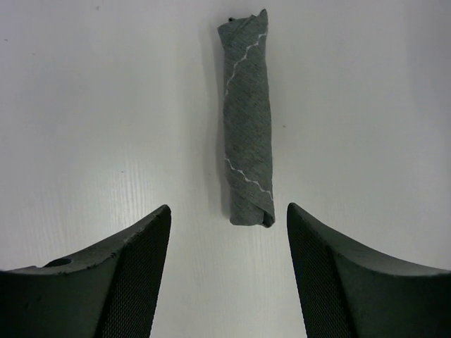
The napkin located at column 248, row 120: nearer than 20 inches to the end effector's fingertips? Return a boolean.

true

